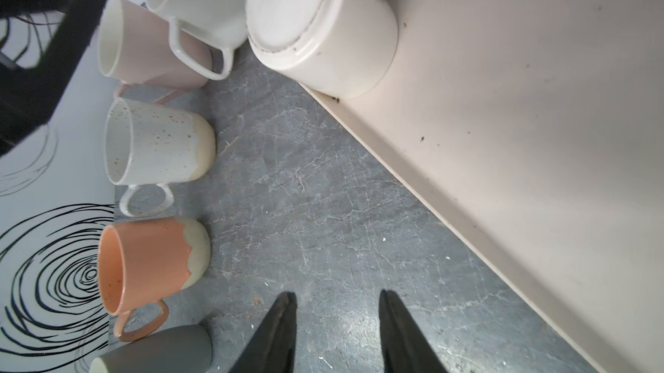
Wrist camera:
[request] Moving your eyes upward from the bottom of the picture, which do you hit first: the handle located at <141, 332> or the white mug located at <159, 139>?
[reply] the handle
[request] If something struck the handle on its left as seen in the photo, would the handle move toward the middle or the edge of the frame?
[reply] the middle
[request] Rotating the image by a half turn, which half holds the beige tray located at <531, 116>, left or right?
[reply] left
[request] From the camera's view, to sweep the handle away from the gripper, do you sweep to the right?
[reply] no
[request] Someone sees this photo directly on a screen. Which half, left or right, should they look at to find the white mug?
[reply] left
[request] If you kept only the pixel columns with index above width / 2, would the white mug still be visible?
[reply] no
